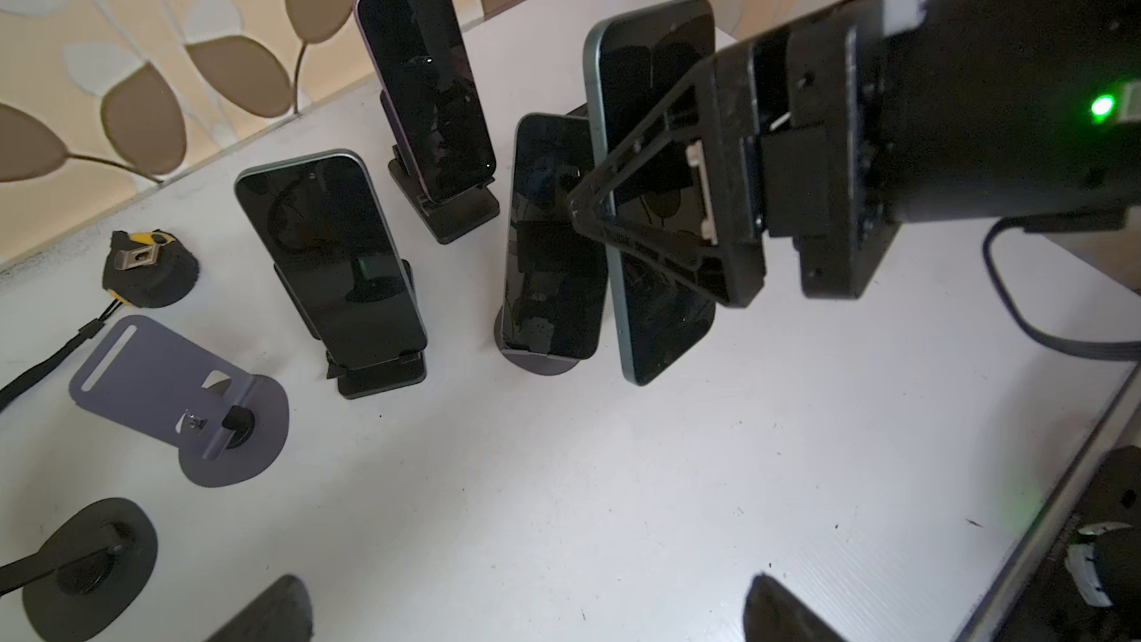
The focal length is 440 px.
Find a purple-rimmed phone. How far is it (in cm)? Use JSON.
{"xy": [425, 87], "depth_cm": 34.0}
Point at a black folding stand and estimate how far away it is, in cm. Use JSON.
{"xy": [385, 374], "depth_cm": 35.2}
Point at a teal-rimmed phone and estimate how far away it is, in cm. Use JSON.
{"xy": [330, 265], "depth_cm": 27.7}
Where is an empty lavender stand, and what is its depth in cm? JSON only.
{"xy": [173, 381], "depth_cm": 27.8}
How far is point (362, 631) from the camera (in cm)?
29.0
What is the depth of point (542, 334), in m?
0.32
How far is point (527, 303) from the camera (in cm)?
30.9
